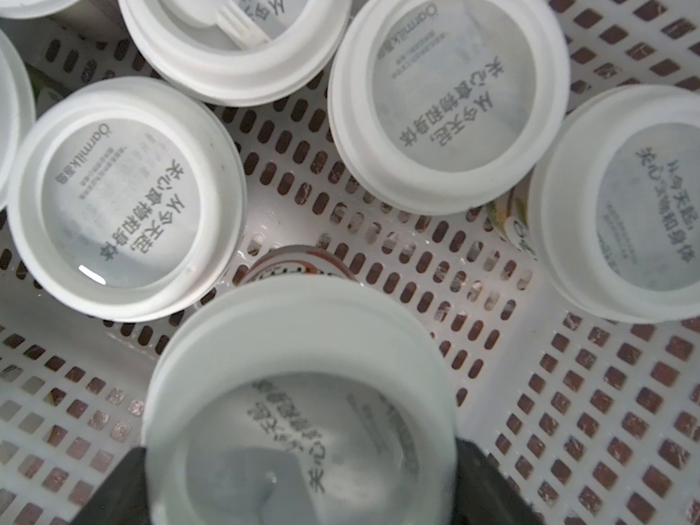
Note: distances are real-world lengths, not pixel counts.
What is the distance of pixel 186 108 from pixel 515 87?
10.0 centimetres

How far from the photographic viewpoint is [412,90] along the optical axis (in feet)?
0.432

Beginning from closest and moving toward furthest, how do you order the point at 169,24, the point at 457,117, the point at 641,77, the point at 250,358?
the point at 250,358 < the point at 169,24 < the point at 457,117 < the point at 641,77

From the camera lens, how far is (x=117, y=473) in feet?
0.267

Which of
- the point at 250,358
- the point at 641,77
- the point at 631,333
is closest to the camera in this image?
the point at 250,358

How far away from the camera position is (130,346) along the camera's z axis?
8.32 inches

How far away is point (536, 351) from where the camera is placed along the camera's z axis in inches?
8.74

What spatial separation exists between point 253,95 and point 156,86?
30 millimetres

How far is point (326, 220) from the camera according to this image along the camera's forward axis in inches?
8.26

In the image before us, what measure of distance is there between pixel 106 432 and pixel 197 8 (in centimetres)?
16.4

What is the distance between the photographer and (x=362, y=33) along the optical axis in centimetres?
11.9

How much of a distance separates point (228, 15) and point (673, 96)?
0.133 meters

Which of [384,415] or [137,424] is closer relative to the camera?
[384,415]

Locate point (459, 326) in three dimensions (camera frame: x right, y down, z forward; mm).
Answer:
(53, 29, 230)

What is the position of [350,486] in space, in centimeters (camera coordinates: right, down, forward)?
(-0.1, 4.1, 9.2)

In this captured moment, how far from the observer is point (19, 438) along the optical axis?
0.535 ft

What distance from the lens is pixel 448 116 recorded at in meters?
0.136

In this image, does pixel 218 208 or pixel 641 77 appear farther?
pixel 641 77

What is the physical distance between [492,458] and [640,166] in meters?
0.144

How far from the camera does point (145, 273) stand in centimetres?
13.4

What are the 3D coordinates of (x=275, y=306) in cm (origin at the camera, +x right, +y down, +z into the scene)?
(-1.5, 0.8, 8.8)

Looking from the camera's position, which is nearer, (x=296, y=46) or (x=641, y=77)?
(x=296, y=46)

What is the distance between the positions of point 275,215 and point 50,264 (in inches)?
3.98
